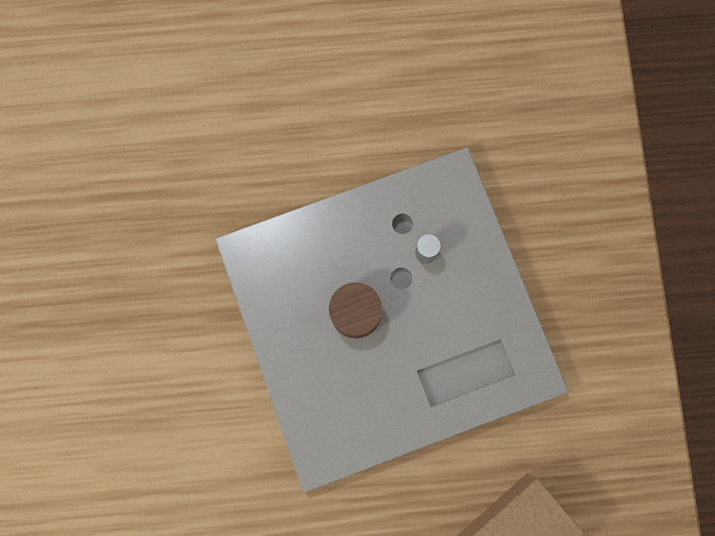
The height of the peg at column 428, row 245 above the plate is 2.3 cm.
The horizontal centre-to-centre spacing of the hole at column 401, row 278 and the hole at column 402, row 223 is 3.4 cm.
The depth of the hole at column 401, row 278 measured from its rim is 0.5 cm.
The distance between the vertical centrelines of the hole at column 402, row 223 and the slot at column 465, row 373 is 9.7 cm.
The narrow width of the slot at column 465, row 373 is 2.3 cm.
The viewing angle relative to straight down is 10°.
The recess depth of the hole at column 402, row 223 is 1.0 cm.
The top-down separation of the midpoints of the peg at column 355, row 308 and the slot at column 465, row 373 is 7.4 cm.
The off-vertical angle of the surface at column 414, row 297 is 90°.
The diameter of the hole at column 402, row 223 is 1.3 cm.
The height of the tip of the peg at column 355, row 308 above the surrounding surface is 2.2 cm.
